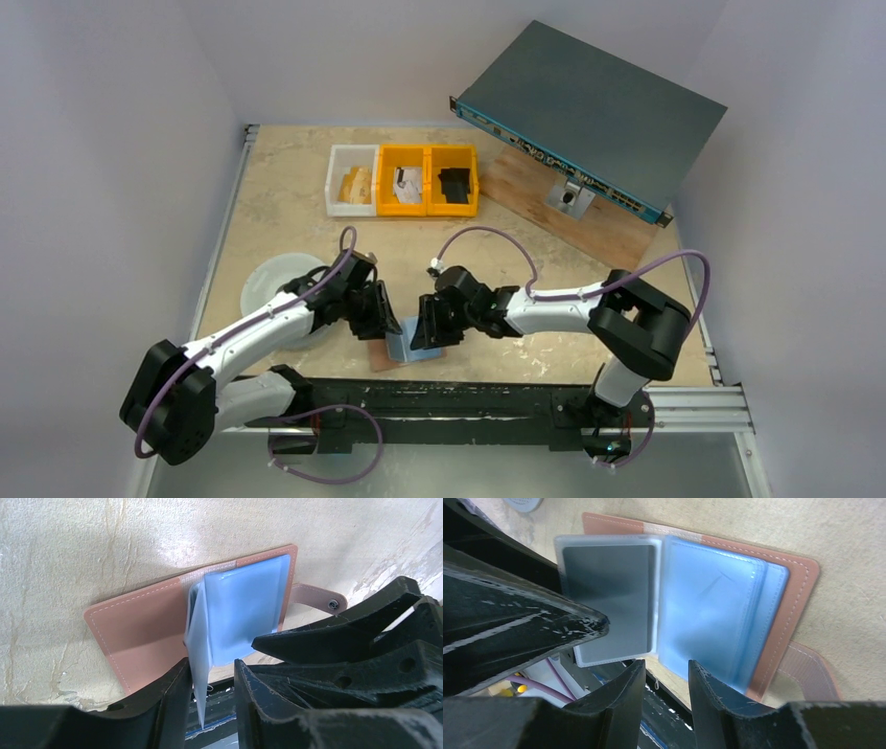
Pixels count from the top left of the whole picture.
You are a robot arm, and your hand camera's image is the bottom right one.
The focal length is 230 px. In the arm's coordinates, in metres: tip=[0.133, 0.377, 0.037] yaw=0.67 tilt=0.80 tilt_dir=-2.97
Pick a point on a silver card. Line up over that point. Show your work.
Silver card: at (605, 597)
Where the gripper would land: (682, 656)
Gap right in the image ≈ -0.039 m
Gap up in the image ≈ 0.042 m
Image right, in the arm's axes = (cos(yaw), sin(yaw)) = (cos(0.67), sin(0.67)) = (0.784, 0.621)
Image up, in the arm's axes = (-sin(yaw), cos(yaw)) = (-0.621, 0.784)
Move = gap right × image right + gap up × image up = -0.039 × (0.784, 0.621) + 0.042 × (-0.621, 0.784) = (-0.057, 0.009) m
New position = tip + move = (0.133, 0.377) + (-0.057, 0.009) = (0.076, 0.386) m
Length of the move = √((-0.057)² + 0.009²) = 0.058 m
Lined up already (within 0.02 m)? 0.058 ≥ 0.02, so no
